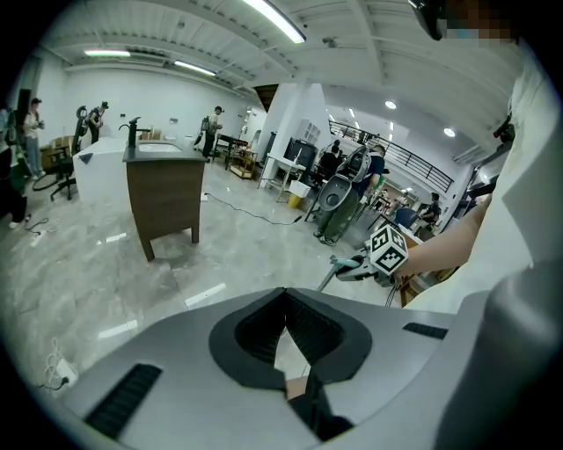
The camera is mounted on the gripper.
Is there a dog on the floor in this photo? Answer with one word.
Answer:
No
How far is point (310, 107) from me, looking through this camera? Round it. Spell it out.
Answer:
Three hundred thirty-three centimetres.
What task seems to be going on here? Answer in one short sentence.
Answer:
People seem to be using hand-held grippers with patterned marker cubes in a large room, perhaps to record demonstrations.
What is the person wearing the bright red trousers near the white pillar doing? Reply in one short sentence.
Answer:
The trousers of the person near the white pillar are green, not red.
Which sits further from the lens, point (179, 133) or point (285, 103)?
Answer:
Point (179, 133).
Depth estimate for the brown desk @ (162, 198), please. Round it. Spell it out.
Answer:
Sixty-four centimetres.
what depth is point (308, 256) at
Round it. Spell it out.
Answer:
One hundred fifty-five centimetres.
